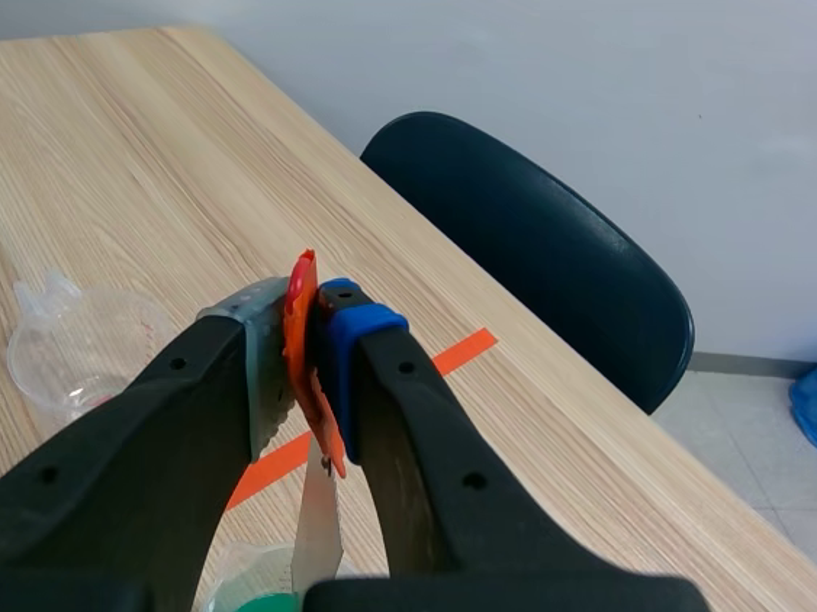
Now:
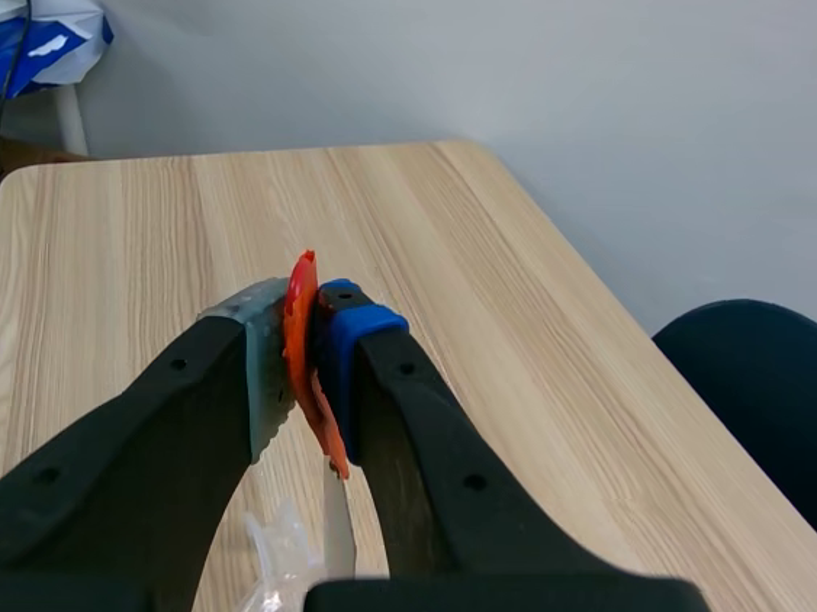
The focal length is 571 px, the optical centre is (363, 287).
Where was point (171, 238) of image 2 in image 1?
out of view
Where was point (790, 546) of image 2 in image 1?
[453, 269]
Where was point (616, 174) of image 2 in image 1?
[325, 43]
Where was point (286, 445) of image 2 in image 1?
[53, 269]
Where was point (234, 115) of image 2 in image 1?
out of view
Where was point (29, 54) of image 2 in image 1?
out of view
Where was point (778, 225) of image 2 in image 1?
[454, 74]
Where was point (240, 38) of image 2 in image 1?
out of view
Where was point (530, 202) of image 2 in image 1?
[254, 70]
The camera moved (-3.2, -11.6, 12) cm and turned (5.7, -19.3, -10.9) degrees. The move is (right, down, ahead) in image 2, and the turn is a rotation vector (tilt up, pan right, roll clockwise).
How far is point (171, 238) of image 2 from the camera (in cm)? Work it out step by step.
Match in image 1: out of view, so can't triangulate
Depth by eye ≈ 57.4 cm
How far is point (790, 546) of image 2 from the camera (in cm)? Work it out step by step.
Match in image 1: (453, 269)
Lens distortion: too large to triangulate
Depth by eye ≈ 41.2 cm
